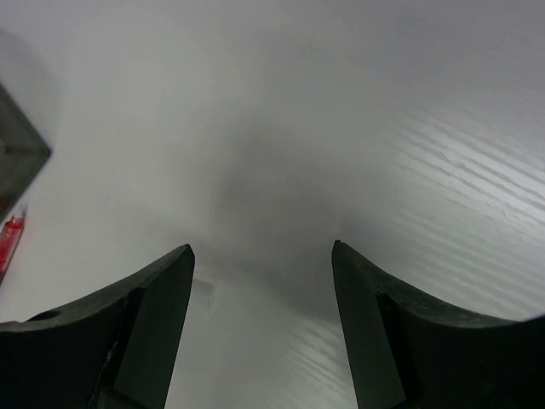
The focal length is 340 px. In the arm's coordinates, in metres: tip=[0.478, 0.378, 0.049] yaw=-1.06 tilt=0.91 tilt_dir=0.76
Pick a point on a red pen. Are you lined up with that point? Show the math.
Red pen: pixel (10, 236)
Where the gripper would land if lowered straight down: (271, 246)
Error right in the image ~ -0.170 m
Error up in the image ~ 0.003 m
Image right, in the arm's axes = (cos(yaw), sin(yaw)) = (cos(-1.06), sin(-1.06)) = (0.489, -0.872)
Image up, in the arm's axes = (-sin(yaw), cos(yaw)) = (0.872, 0.489)
Move = error right * image right + error up * image up = -0.170 * (0.489, -0.872) + 0.003 * (0.872, 0.489) = (-0.081, 0.150) m
Goal = tip + move = (0.478, 0.378) + (-0.081, 0.150) = (0.397, 0.528) m
Length of the move = sqrt((-0.081)**2 + 0.150**2) = 0.170 m
Lined up (within 0.02 m)? 0.170 >= 0.02, so no
